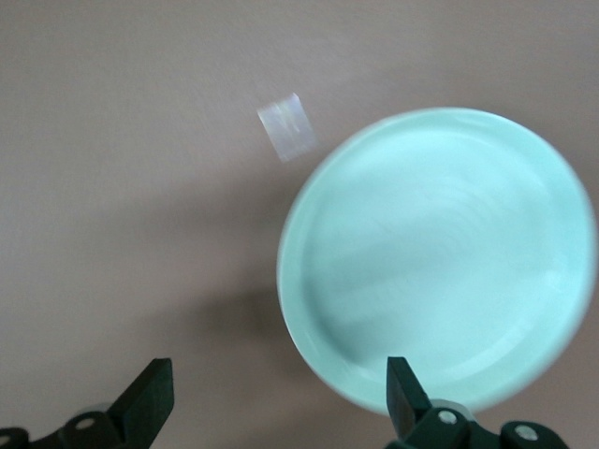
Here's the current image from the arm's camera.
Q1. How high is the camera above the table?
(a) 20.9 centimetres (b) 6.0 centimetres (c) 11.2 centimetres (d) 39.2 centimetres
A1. (a)

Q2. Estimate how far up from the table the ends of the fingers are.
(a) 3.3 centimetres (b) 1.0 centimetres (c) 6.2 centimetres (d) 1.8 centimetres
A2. (c)

